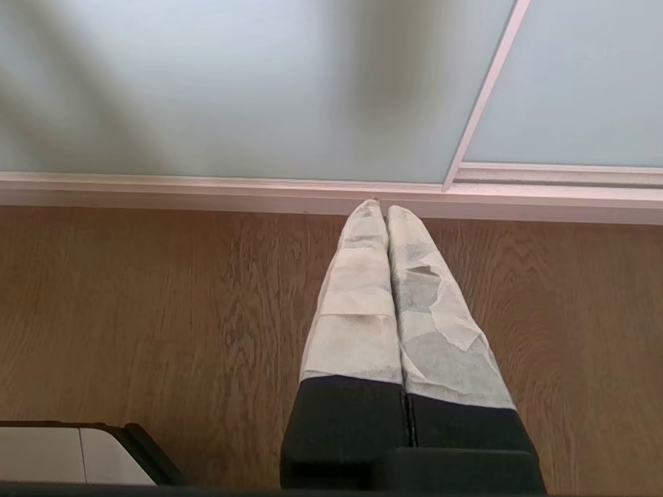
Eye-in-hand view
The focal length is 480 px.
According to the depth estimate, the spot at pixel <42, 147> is 68 cm from the camera.
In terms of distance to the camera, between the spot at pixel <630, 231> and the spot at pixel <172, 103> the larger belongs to the spot at pixel <630, 231>.
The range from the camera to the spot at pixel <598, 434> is 68 cm.
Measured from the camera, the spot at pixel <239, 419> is 69 cm away.
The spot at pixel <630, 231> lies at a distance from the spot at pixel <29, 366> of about 98 cm.
